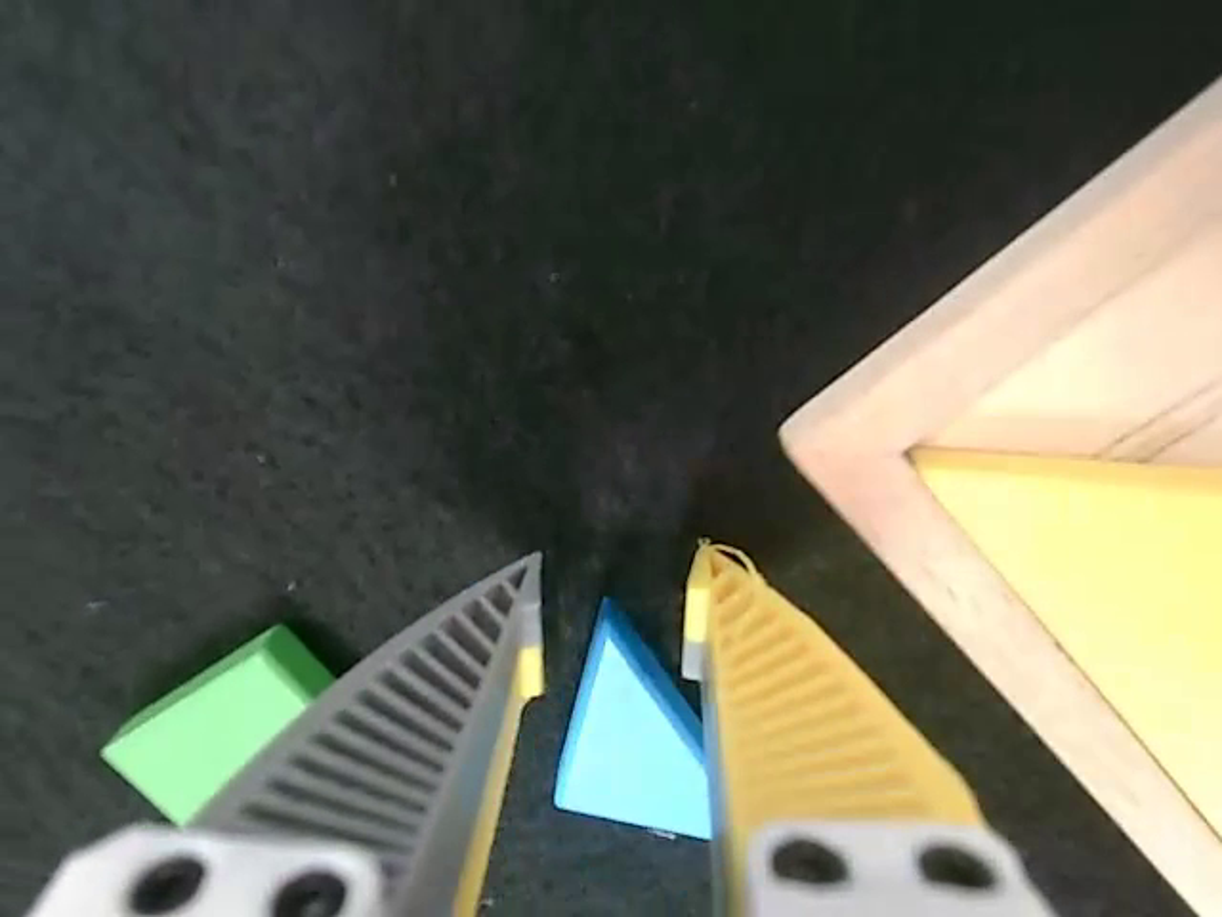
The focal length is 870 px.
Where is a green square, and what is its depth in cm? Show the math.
Location: (180, 749)
Edge pixels: (139, 790), (295, 638)
Span in pixels = √((295 − 139)² + (790 − 638)²) = 218 px
Physical span ≈ 3.3 cm
Distance = focal length × physical span ÷ span in pixels = 870 × 3.3 ÷ 218 = 13.2 cm
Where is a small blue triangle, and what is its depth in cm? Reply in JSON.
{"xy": [634, 749], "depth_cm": 12.9}
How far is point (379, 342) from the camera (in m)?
0.111
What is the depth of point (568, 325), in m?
0.109
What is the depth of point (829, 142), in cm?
9.9
